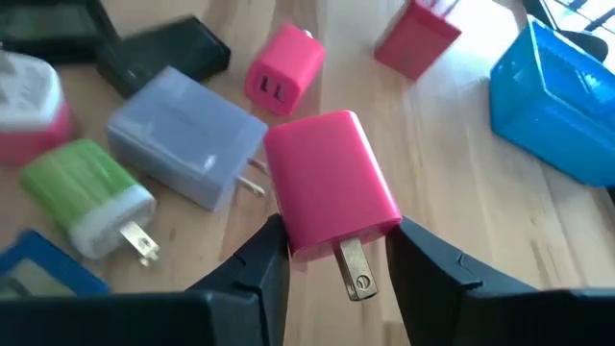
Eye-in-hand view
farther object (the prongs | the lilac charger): The lilac charger.
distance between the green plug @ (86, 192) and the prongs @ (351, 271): 10 cm.
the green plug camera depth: 11 cm.
